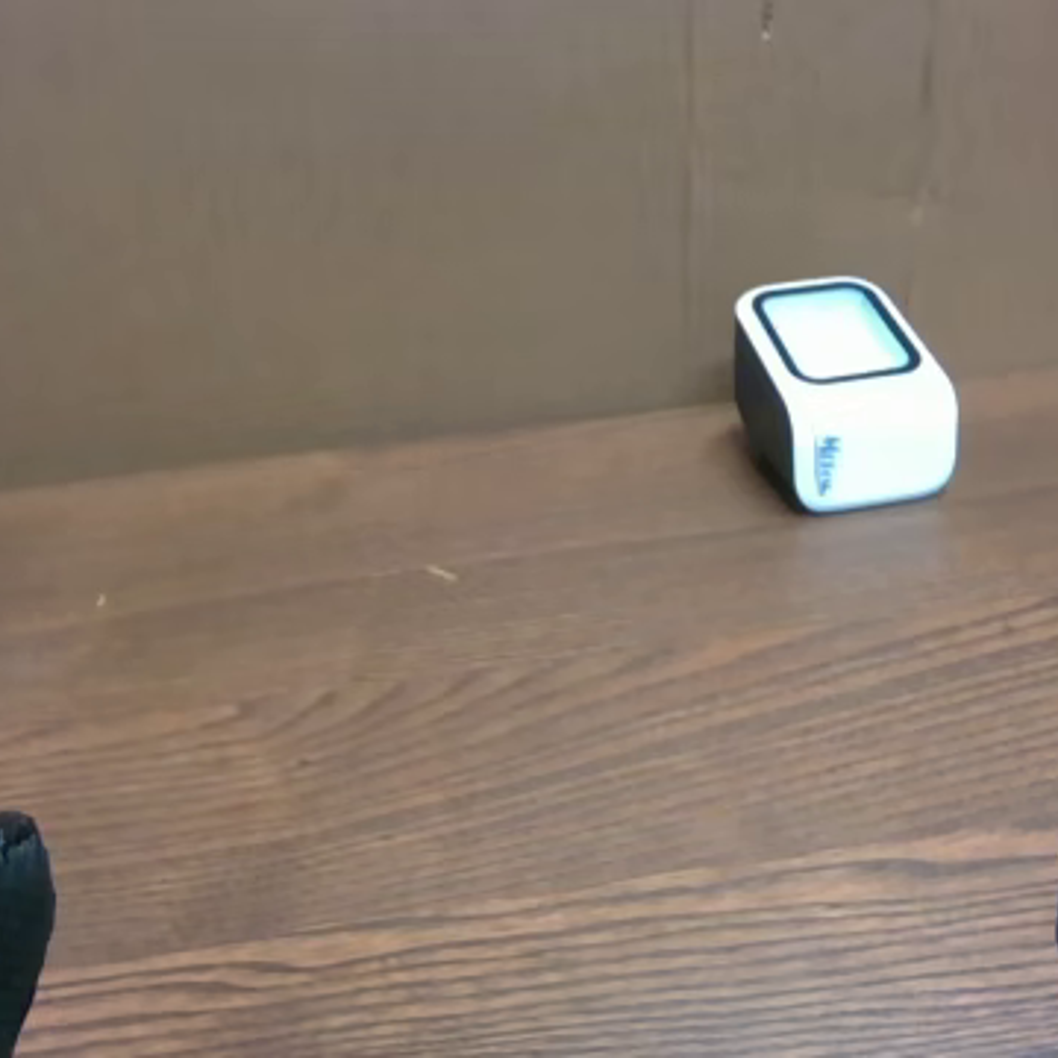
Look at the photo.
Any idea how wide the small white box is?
108mm

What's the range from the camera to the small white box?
488mm

